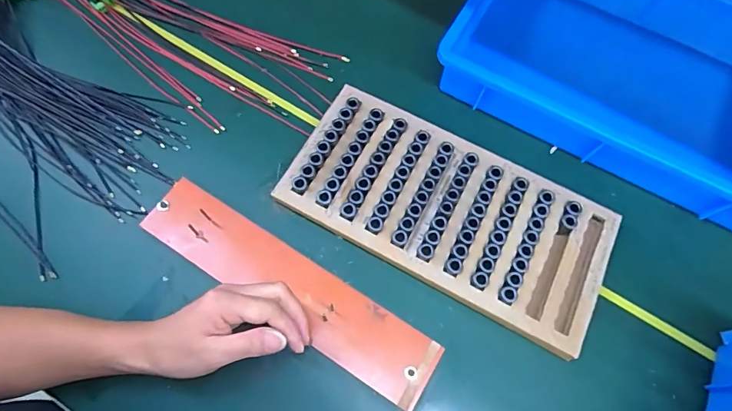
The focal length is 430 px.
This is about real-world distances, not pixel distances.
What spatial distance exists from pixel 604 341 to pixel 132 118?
0.590 metres

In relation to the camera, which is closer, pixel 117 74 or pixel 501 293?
pixel 501 293

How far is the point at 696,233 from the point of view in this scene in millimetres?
515

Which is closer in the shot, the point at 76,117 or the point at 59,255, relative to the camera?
the point at 59,255

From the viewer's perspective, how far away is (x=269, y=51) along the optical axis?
22.32 inches

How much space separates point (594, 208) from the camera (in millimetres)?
493

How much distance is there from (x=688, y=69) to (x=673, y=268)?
0.987 feet

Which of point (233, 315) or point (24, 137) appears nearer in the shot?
point (233, 315)

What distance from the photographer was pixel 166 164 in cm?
49.7

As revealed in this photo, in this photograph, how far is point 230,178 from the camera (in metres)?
0.499

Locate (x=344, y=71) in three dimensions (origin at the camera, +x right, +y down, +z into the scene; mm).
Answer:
(-29, -181, 574)

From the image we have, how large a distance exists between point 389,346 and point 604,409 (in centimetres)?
22.7

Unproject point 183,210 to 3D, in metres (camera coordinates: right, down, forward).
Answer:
(-0.200, 0.005, 0.468)

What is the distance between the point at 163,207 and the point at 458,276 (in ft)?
1.070

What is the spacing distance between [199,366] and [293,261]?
143 millimetres

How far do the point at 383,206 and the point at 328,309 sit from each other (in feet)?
0.404

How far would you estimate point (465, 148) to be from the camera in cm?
51.4

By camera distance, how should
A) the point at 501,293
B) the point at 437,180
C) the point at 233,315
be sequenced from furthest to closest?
1. the point at 437,180
2. the point at 501,293
3. the point at 233,315

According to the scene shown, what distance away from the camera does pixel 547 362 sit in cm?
45.4

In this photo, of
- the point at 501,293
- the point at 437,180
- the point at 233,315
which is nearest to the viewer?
the point at 233,315

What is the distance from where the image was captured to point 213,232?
0.466 metres

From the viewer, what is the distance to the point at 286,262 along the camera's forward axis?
1.523 feet

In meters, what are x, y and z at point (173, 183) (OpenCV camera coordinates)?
(-0.219, -0.025, 0.486)
